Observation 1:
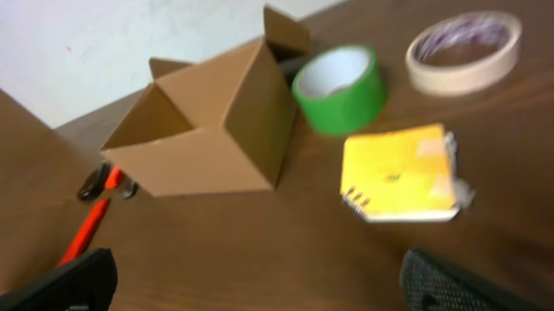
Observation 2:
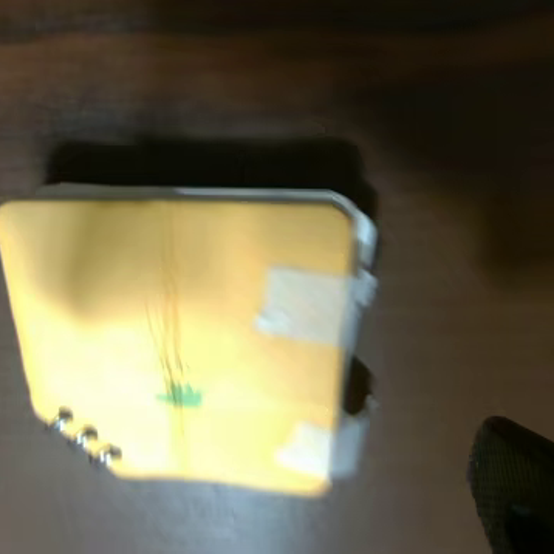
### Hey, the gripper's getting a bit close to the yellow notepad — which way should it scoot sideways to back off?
right

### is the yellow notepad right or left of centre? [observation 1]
right

